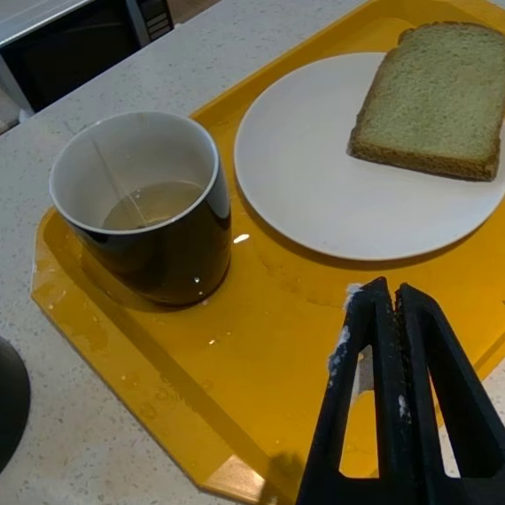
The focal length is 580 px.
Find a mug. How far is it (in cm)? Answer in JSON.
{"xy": [135, 151], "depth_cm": 33.9}
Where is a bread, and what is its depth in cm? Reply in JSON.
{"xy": [431, 116], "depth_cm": 41.6}
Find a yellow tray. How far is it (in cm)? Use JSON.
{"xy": [214, 366], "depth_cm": 35.6}
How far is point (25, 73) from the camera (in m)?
1.47
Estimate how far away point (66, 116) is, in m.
0.47
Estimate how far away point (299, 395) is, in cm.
34.5
